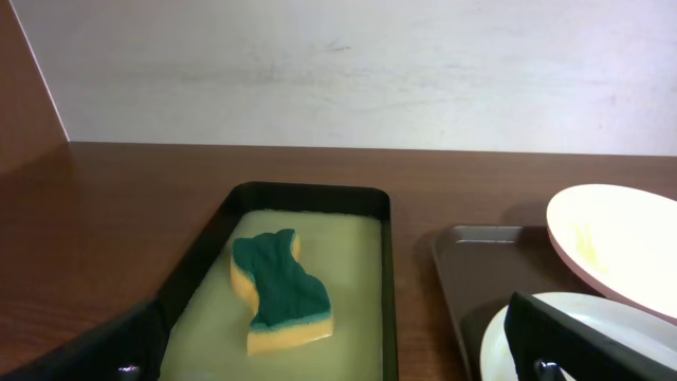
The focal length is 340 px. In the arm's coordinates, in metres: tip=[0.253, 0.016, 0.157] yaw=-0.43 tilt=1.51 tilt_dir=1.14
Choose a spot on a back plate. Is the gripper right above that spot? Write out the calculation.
Back plate: pixel (620, 243)
Where the gripper would land: below the picture
Gap right in the picture ≈ 0.303 m
Gap up in the picture ≈ 0.225 m
Picture right, in the arm's axes = (cos(yaw), sin(yaw)) = (cos(-0.43), sin(-0.43)) = (0.909, -0.417)
Picture up, in the arm's axes = (-sin(yaw), cos(yaw)) = (0.417, 0.909)
Move = gap right * picture right + gap up * picture up = 0.303 * (0.909, -0.417) + 0.225 * (0.417, 0.909) = (0.369, 0.078) m
Goal = tip + move = (0.253, 0.016) + (0.369, 0.078) = (0.622, 0.094) m
Distance to move = sqrt(0.369^2 + 0.078^2) = 0.377 m
Lined up (within 0.02 m)? 0.377 >= 0.02, so no
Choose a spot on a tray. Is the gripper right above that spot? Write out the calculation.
Tray: pixel (472, 276)
Where the gripper would land: below the picture
Gap right in the picture ≈ 0.134 m
Gap up in the picture ≈ 0.188 m
Picture right, in the arm's axes = (cos(yaw), sin(yaw)) = (cos(-0.43), sin(-0.43)) = (0.909, -0.417)
Picture up, in the arm's axes = (-sin(yaw), cos(yaw)) = (0.417, 0.909)
Move = gap right * picture right + gap up * picture up = 0.134 * (0.909, -0.417) + 0.188 * (0.417, 0.909) = (0.200, 0.115) m
Goal = tip + move = (0.253, 0.016) + (0.200, 0.115) = (0.453, 0.131) m
Distance to move = sqrt(0.200^2 + 0.115^2) = 0.231 m
Lined up (within 0.02 m)? 0.231 >= 0.02, so no
